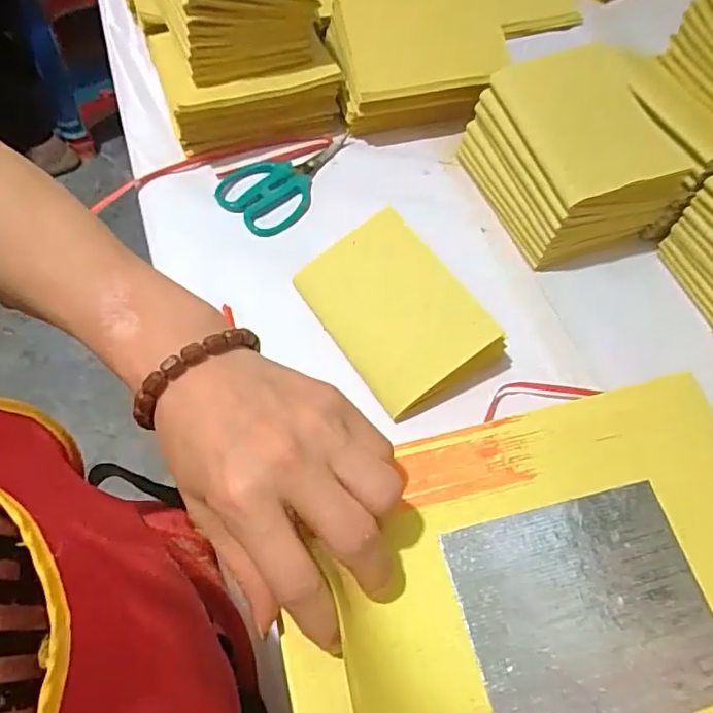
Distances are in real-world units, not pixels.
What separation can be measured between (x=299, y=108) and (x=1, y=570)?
543mm

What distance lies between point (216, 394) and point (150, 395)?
0.028 metres

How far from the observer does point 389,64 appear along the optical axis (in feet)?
2.384

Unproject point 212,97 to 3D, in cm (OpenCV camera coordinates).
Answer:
(-13.8, -24.9, 57.2)

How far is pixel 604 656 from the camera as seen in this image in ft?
0.808

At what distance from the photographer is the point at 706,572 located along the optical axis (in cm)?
26.4

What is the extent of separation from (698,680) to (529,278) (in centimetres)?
36.6

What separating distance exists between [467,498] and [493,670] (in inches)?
2.74

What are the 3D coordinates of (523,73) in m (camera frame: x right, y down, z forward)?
(0.157, -0.265, 0.558)

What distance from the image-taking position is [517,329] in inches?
22.16

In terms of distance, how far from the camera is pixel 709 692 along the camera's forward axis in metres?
0.242

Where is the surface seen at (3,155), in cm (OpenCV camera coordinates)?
(-17.0, -9.7, 28.7)

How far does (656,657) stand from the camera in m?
0.247

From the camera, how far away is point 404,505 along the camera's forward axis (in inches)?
10.54

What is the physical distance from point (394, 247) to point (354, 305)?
0.059m

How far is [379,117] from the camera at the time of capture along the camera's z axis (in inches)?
24.53

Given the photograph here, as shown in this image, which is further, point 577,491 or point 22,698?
point 577,491

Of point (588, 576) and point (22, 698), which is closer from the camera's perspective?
point (22, 698)

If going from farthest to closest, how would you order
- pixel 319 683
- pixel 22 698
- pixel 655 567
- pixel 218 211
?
pixel 218 211 → pixel 655 567 → pixel 319 683 → pixel 22 698

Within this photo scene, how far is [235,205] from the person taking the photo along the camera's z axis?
58.3 centimetres

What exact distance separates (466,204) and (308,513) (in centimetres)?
46.0

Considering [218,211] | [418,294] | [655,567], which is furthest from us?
[218,211]

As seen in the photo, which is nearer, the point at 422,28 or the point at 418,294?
the point at 418,294
